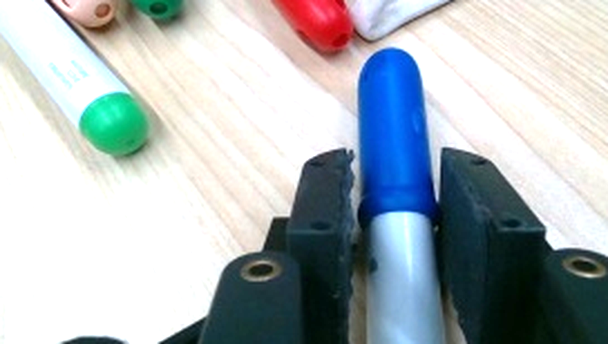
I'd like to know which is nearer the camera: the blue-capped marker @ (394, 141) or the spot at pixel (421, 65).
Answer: The blue-capped marker @ (394, 141) sits closer.
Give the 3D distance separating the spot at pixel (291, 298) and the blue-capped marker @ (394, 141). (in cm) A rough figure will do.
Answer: My estimate is 4 cm.
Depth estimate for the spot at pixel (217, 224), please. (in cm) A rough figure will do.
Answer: Close to 12 cm.
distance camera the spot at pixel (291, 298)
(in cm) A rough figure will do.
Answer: The depth is 6 cm.
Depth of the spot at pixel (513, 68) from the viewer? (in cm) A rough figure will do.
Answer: Approximately 13 cm.
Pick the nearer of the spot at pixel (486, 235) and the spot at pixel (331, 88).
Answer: the spot at pixel (486, 235)
